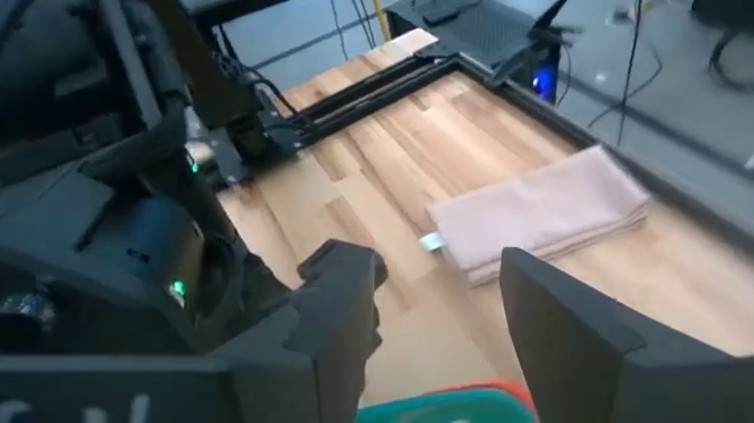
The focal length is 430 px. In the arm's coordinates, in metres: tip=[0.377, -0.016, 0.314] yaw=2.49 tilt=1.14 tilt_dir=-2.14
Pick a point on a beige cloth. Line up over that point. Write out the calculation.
Beige cloth: pixel (574, 200)
Spot straight below the gripper: below the image
Offset right in the image ≈ 0.136 m
Offset up in the image ≈ 0.280 m
Image right, in the arm's axes = (cos(yaw), sin(yaw)) = (cos(2.49), sin(2.49)) = (-0.795, 0.606)
Image up, in the arm's axes = (-sin(yaw), cos(yaw)) = (-0.606, -0.795)
Move = offset right * image right + offset up * image up = 0.136 * (-0.795, 0.606) + 0.280 * (-0.606, -0.795) = (-0.278, -0.140) m
Target = tip + move = (0.377, -0.016) + (-0.278, -0.140) = (0.099, -0.156) m
Length of the move = sqrt((-0.278)^2 + (-0.140)^2) = 0.311 m
Already lined up (within 0.02 m)? 0.311 >= 0.02, so no
